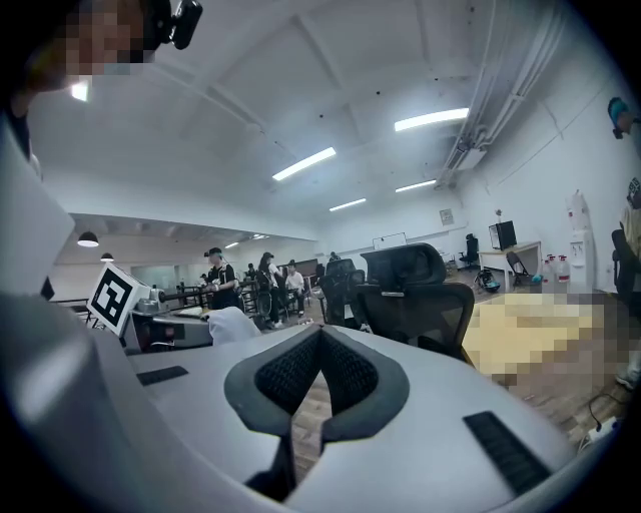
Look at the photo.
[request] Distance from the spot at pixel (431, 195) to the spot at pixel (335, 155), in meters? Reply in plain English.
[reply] 3.53 metres or so.
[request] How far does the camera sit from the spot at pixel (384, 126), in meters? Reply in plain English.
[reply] 2.42 metres or so.
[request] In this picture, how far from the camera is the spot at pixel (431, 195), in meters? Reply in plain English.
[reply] It's about 4.26 metres away.
